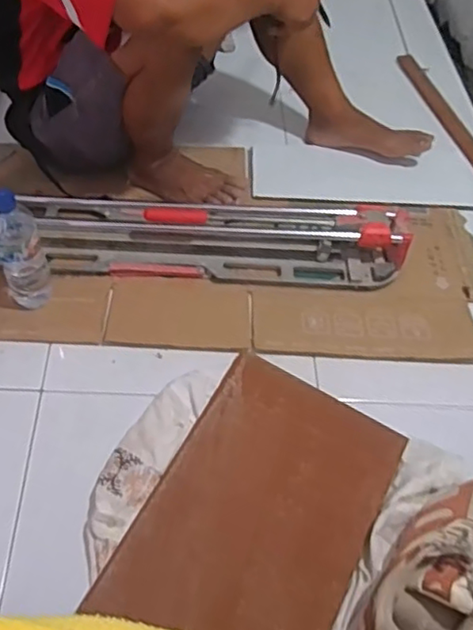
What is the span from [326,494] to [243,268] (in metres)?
0.369

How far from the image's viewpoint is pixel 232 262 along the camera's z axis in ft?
3.305

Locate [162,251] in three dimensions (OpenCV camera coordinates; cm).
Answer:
(-12.5, -10.8, 100.2)

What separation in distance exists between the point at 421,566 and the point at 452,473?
0.172 meters

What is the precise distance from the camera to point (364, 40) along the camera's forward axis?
1390 mm

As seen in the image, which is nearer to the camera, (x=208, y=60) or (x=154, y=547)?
(x=154, y=547)

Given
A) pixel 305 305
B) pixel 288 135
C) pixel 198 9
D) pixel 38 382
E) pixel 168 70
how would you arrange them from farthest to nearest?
1. pixel 288 135
2. pixel 305 305
3. pixel 38 382
4. pixel 168 70
5. pixel 198 9

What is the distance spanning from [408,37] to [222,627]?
129.7 centimetres

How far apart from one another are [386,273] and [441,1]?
0.918m

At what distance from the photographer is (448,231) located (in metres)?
1.093

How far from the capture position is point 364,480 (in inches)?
32.44

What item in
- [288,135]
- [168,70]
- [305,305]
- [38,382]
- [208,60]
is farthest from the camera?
[288,135]

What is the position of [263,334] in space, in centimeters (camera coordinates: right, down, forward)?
(3.8, 2.7, 94.9)

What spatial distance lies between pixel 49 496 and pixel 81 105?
0.550m

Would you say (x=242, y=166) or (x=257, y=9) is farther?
(x=242, y=166)

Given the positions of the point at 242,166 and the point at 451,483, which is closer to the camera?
the point at 451,483

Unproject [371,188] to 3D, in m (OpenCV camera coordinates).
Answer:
(0.250, -0.241, 1.150)

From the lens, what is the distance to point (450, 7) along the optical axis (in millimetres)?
1464

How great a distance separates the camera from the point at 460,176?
3.806 ft

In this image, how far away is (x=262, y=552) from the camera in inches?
30.60

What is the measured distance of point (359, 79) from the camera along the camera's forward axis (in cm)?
127.2

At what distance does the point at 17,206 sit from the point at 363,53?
91.8 centimetres

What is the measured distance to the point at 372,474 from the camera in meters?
0.829
